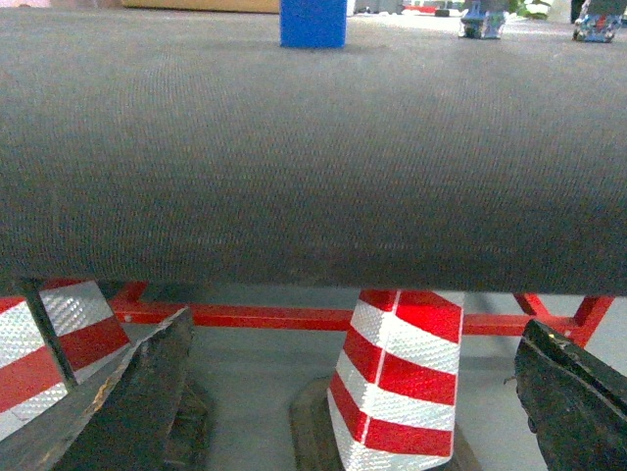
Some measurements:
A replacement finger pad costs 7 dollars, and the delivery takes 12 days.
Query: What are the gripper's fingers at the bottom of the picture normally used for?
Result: They are normally used to grasp and hold objects.
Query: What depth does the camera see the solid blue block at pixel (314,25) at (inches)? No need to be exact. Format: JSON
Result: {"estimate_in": 11}
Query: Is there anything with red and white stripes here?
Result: Yes, there is.
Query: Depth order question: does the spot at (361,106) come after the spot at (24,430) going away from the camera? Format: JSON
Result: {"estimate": true}
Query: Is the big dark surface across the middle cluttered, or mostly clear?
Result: It is mostly clear, with just a few things near its far edge.
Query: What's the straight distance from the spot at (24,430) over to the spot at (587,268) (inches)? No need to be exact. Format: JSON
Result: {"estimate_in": 7}
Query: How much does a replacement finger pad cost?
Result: A replacement finger pad costs 7 dollars.
